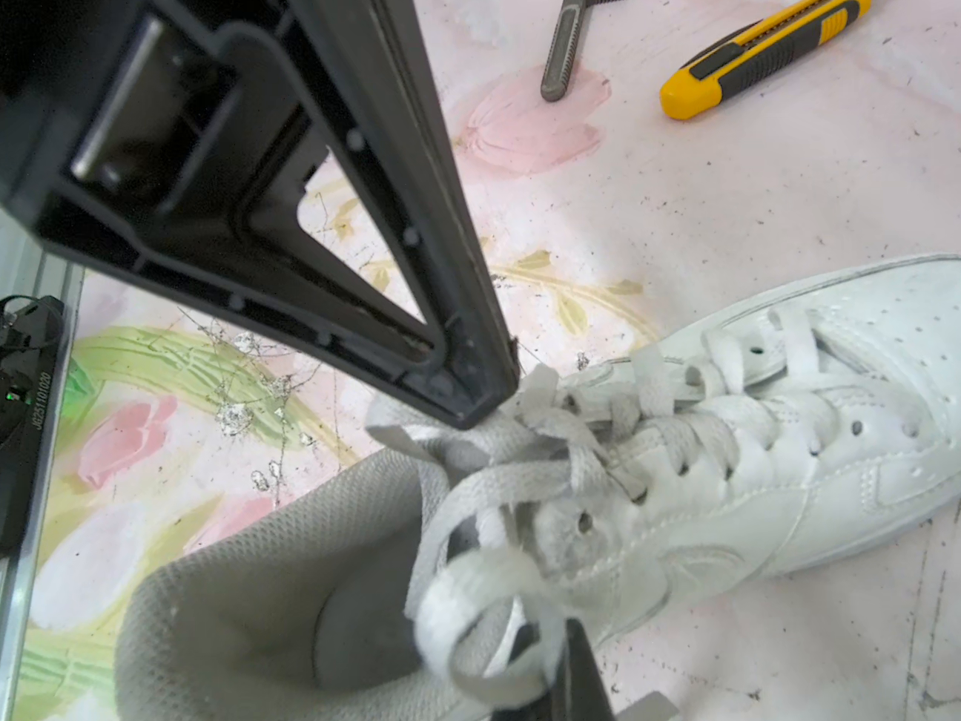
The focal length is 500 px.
### What translation of the gripper, in its own frame, lands the fingertips on the bent metal hex key seen at 570,36 in centimeters? Format: JSON Count left and up and forward as positive.
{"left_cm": -1.6, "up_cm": 12.4, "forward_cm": 36.1}

### Would moving the gripper 20cm in its pointing direction leave it still before the yellow box cutter seen at 775,41? Format: JSON
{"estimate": true}

### Need to align with the yellow box cutter seen at 775,41: what's my horizontal and vertical correction in centimeters? Format: JSON Use signs: + is left and up.
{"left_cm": -13.4, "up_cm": 11.5}

